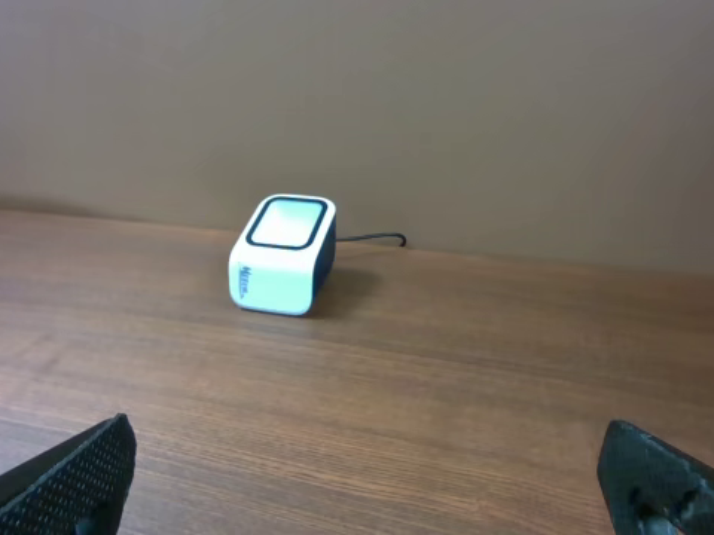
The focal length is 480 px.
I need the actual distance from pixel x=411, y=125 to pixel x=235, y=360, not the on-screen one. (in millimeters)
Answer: Roughly 340 mm
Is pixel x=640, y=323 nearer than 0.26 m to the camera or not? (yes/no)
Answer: No
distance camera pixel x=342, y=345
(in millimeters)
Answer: Roughly 440 mm
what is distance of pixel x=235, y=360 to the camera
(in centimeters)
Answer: Roughly 42.1 cm
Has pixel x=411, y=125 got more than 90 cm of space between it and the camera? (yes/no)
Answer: No
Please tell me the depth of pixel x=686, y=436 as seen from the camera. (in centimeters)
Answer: Roughly 33.7 cm
